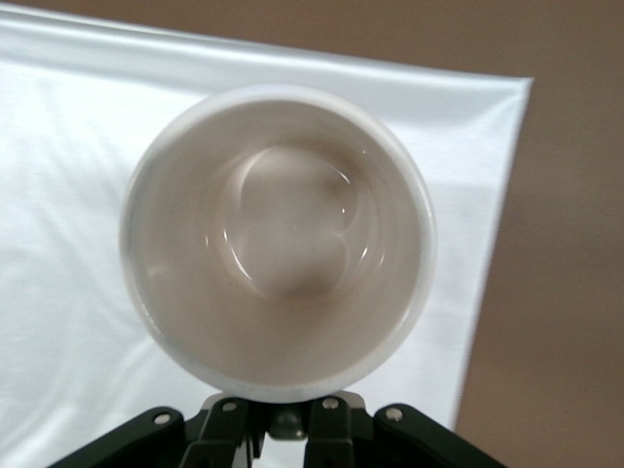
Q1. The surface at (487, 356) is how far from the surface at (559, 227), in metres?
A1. 0.118 m

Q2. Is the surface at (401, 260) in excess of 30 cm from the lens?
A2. no

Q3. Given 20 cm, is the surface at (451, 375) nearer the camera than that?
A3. no

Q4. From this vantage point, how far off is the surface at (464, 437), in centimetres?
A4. 32.0 cm

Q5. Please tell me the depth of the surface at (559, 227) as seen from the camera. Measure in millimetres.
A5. 294 mm

